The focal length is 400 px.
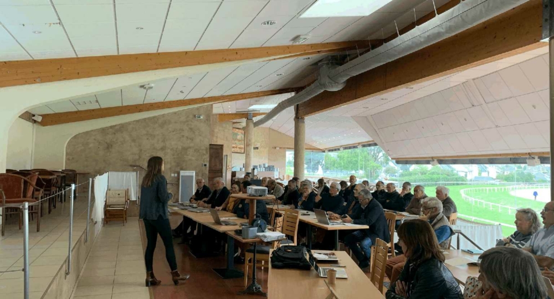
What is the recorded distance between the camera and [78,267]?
17.5ft

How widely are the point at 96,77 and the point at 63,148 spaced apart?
6.74 meters

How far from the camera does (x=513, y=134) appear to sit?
10.0 metres

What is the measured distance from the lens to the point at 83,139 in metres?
12.6

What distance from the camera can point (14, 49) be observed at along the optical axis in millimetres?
5551

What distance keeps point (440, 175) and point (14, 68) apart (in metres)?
13.4

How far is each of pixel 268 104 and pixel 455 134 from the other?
833cm

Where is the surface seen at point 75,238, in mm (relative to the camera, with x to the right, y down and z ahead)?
(-2717, 1196, 5402)

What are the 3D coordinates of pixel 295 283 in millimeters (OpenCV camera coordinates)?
(136, 988, 2953)

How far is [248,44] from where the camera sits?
690 centimetres

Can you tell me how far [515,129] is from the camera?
9766 mm

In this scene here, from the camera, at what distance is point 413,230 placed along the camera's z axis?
2578 millimetres

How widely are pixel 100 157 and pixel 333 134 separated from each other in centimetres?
1436

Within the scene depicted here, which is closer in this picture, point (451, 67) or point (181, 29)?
point (181, 29)

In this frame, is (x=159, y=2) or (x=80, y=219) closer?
(x=159, y=2)

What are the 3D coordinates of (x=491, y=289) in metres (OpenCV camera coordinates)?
(1.01, 0.66, 1.89)

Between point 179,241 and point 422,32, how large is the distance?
5.89 metres

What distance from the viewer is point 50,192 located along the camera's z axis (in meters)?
8.69

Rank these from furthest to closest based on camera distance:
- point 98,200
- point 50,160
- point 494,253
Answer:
point 50,160 → point 98,200 → point 494,253

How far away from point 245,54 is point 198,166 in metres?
6.97

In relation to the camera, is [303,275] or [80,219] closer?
[303,275]

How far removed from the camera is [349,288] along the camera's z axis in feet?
9.12

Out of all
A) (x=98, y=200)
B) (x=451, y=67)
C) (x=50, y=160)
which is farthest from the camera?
(x=50, y=160)
